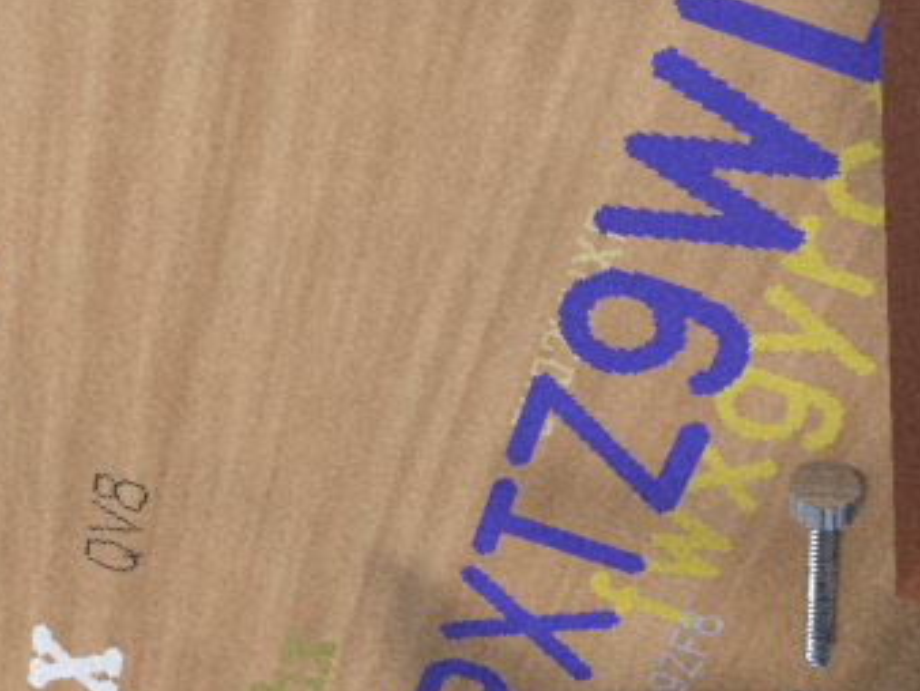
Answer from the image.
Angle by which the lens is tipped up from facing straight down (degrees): 39 degrees
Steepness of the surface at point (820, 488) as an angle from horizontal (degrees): 90 degrees
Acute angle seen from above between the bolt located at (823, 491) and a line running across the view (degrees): 83 degrees
